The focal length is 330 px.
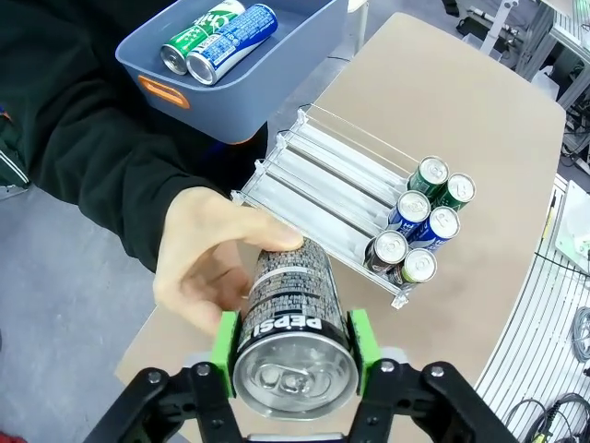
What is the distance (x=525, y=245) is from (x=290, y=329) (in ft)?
2.27

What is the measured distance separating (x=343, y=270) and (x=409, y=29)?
0.71m

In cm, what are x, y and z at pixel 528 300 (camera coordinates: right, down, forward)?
(58.9, 19.5, 67.9)

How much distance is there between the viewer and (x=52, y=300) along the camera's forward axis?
146.8cm

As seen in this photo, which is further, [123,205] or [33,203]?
[33,203]

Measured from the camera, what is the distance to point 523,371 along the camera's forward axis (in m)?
0.63

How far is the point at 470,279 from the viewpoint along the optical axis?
0.58m

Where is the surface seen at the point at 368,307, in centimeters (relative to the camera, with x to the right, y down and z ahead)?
(13.1, 15.3, 57.9)

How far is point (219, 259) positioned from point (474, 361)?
0.54 meters

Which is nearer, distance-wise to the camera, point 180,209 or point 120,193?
point 180,209

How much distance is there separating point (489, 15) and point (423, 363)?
287.1 cm

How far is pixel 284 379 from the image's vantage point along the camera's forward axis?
11.6 cm

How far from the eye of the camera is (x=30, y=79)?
269 mm

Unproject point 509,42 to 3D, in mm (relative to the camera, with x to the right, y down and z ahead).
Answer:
(1630, -1379, 1890)

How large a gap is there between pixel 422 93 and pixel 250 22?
1.667 feet

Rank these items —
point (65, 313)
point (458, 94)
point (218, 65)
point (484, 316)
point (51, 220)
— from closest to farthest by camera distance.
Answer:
1. point (218, 65)
2. point (484, 316)
3. point (458, 94)
4. point (65, 313)
5. point (51, 220)

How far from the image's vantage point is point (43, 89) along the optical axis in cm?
28.0

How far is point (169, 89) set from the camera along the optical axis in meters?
0.32

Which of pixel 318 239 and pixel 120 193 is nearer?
pixel 120 193

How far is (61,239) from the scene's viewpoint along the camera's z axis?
1.59m

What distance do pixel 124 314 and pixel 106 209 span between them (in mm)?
1424

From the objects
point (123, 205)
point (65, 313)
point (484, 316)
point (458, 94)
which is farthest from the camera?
point (65, 313)

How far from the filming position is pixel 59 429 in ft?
4.00
